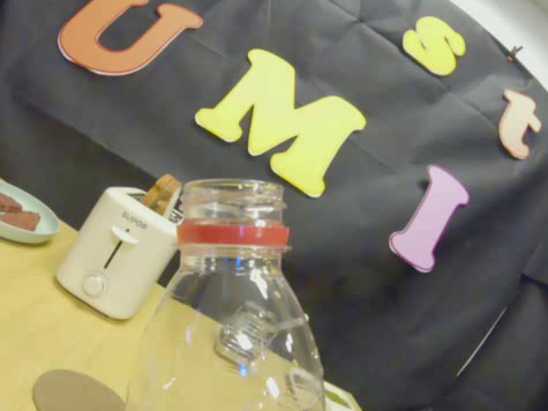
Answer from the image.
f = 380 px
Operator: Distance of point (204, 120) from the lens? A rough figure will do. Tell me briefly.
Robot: I'd estimate 80 cm.
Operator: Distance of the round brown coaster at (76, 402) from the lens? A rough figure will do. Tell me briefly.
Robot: I'd estimate 24 cm.
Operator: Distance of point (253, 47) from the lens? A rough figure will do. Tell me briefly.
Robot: I'd estimate 84 cm.
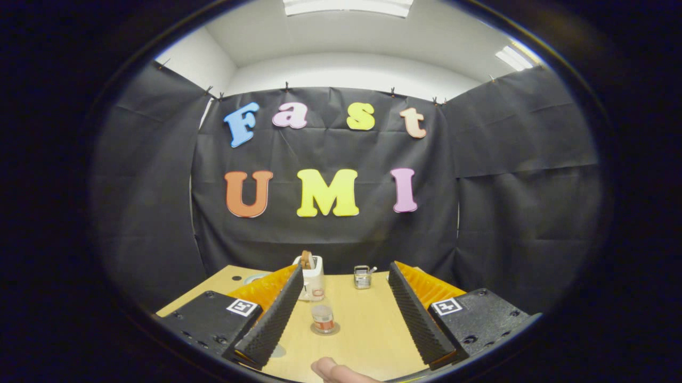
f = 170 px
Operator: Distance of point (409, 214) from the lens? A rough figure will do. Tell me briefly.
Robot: I'd estimate 100 cm.
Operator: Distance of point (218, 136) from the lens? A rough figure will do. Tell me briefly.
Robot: I'd estimate 88 cm.
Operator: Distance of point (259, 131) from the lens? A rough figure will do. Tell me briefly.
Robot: I'd estimate 93 cm.
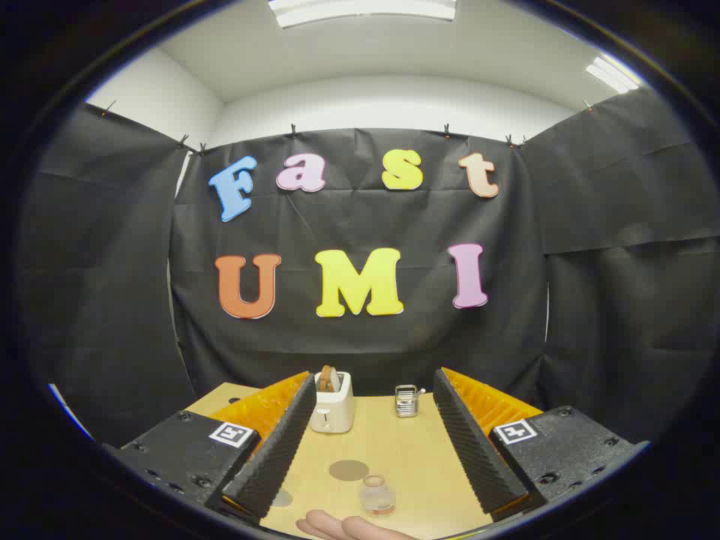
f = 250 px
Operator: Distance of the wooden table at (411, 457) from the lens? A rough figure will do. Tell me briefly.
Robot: I'd estimate 42 cm.
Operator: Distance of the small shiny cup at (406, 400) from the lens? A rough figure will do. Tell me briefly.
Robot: I'd estimate 67 cm.
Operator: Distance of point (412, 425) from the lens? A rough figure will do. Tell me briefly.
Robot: I'd estimate 59 cm.
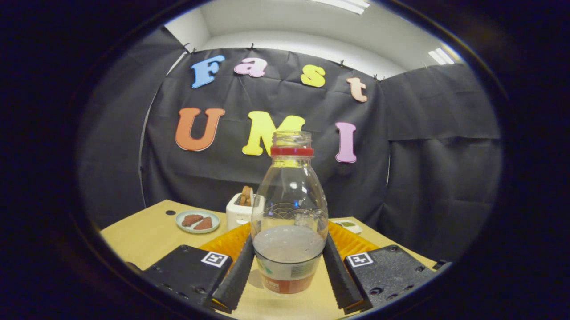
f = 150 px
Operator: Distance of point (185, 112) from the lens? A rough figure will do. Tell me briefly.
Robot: I'd estimate 68 cm.
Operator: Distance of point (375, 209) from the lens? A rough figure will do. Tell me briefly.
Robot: I'd estimate 94 cm.
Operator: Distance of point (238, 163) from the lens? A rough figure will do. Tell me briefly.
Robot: I'd estimate 74 cm.
